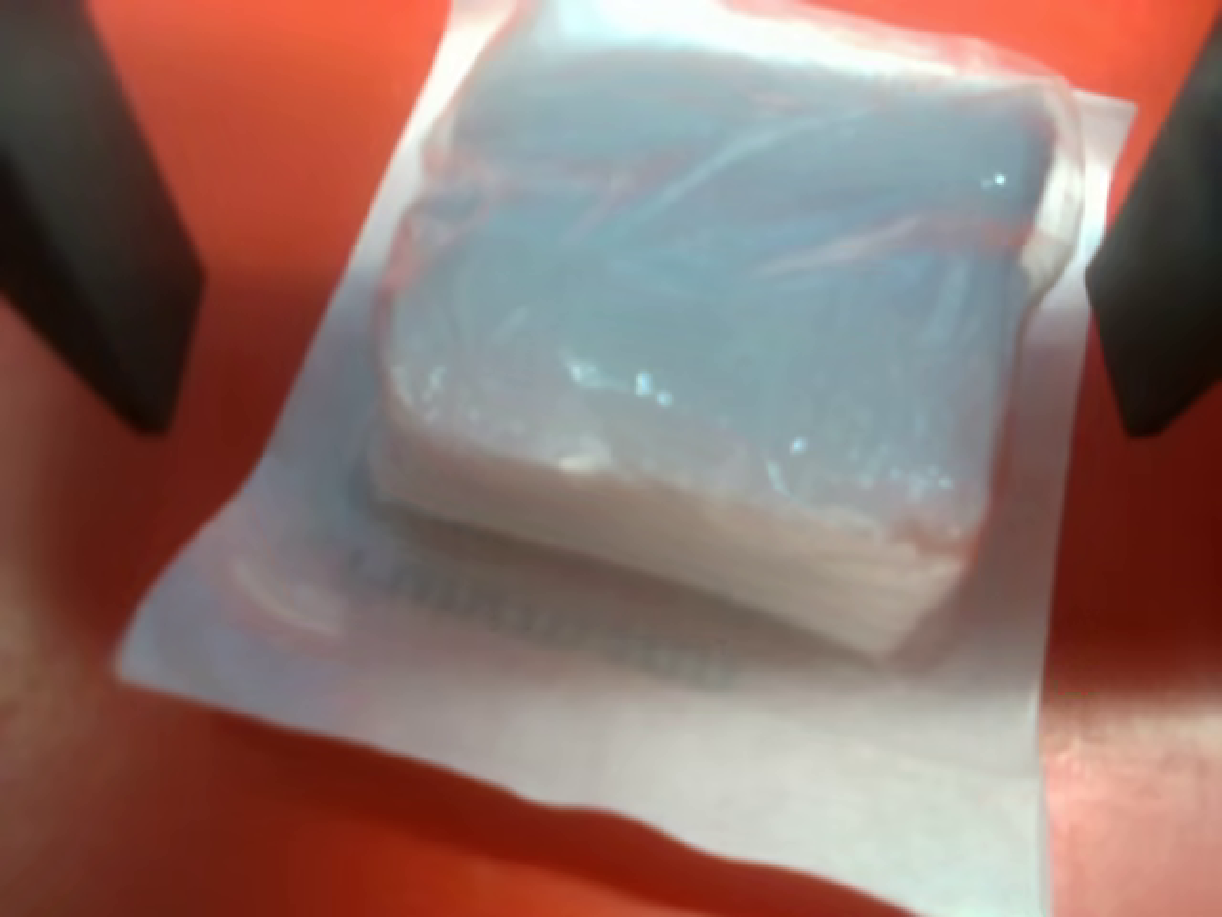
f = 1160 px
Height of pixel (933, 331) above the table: 3 cm
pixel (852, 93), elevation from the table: 3 cm
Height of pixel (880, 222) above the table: 3 cm
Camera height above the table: 10 cm
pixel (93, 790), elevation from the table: 0 cm
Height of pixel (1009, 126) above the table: 3 cm
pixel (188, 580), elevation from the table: 0 cm
